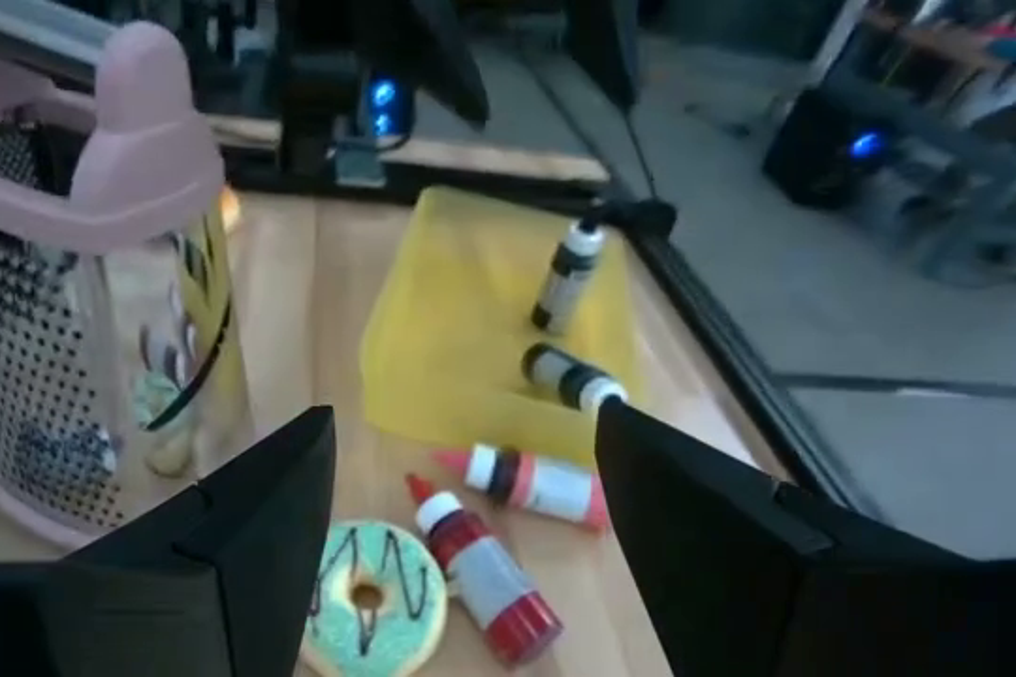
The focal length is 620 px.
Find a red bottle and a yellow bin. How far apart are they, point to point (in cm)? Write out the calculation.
Red bottle: at (514, 617), depth ≈ 30.2 cm
Yellow bin: at (448, 337), depth ≈ 51.2 cm
Gap in the image plane ≈ 13.9 cm
Depth gap = 51.2 − 30.2 = 21.0 cm
Total distance = √(gap in the image plane² + depth gap²) = √(13.9² + 21.0²) = 25.2 cm
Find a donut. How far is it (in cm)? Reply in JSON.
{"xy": [377, 610], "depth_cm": 29.9}
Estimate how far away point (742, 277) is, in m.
2.484
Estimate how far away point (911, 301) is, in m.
2.571
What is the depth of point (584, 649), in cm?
32.8
